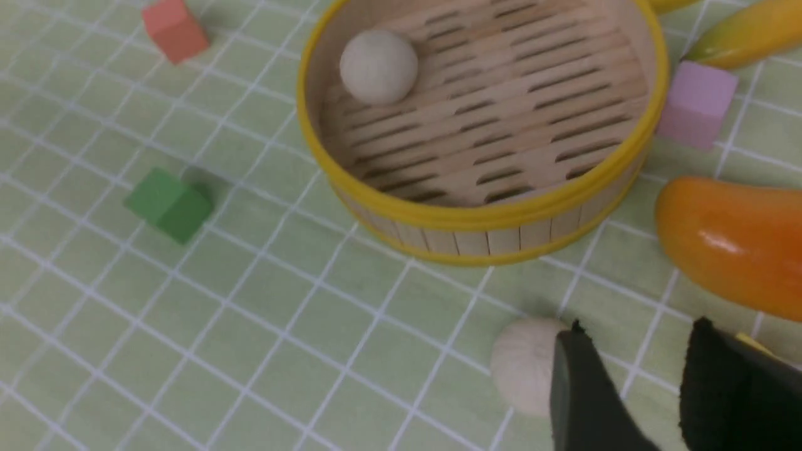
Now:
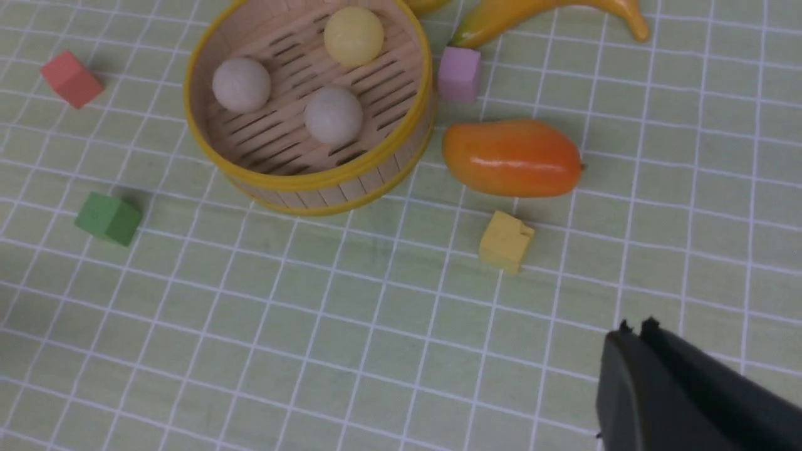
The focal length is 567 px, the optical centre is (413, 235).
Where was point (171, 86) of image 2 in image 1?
[289, 56]
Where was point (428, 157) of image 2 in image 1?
[624, 216]
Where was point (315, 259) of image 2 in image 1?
[423, 326]
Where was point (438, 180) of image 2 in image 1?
[630, 253]
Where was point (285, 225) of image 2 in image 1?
[392, 265]
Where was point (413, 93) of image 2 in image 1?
[620, 118]
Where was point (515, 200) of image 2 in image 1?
[758, 316]
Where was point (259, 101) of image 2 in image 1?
[397, 92]
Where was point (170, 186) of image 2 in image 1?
[256, 180]
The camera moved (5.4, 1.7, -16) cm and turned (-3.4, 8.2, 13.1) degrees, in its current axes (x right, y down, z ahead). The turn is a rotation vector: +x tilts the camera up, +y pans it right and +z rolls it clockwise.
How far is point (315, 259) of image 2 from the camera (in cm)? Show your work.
In image 1: (423, 326)
Lens distortion: small
With the camera's turn undone = (423, 326) rotated by (3.4, -8.2, -13.1) degrees = (359, 297)
Parallax in x = 359 − 315 = 44 px
Pixels from centre = 359 − 413 = -54 px
Depth = (focal length × move right − pixels from centre × move ahead) ÷ parallax = (567 × 5.4 − (-54) × (-16)) ÷ 44 = (3061.8 − 864) ÷ 44 = 2197.8 ÷ 44 = 50.0 cm
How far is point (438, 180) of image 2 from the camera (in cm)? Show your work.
In image 1: (630, 253)
Lens distortion: small
With the camera's turn undone = (630, 253) rotated by (3.4, -8.2, -13.1) degrees = (537, 181)
Parallax in x = 537 − 438 = 99 px
Pixels from centre = 537 − 413 = 124 px
Depth = (focal length × move right − pixels from centre × move ahead) ÷ parallax = (567 × 5.4 − 124 × (-16)) ÷ 99 = (3061.8 − (-1984)) ÷ 99 = 5045.8 ÷ 99 = 51.0 cm
